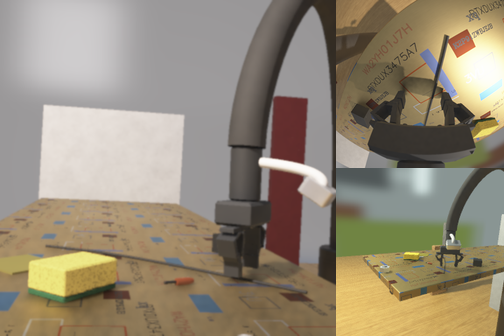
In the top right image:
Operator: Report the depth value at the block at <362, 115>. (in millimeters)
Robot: Around 163 mm
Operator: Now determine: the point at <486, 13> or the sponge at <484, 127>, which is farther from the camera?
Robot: The sponge at <484, 127>
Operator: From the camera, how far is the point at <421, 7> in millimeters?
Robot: Around 78 mm
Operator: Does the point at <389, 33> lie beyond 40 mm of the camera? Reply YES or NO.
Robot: YES
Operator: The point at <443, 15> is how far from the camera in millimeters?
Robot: Around 82 mm
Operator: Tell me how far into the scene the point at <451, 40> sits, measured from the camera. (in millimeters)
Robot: Around 100 mm
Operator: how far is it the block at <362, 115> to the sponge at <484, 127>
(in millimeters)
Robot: Around 331 mm
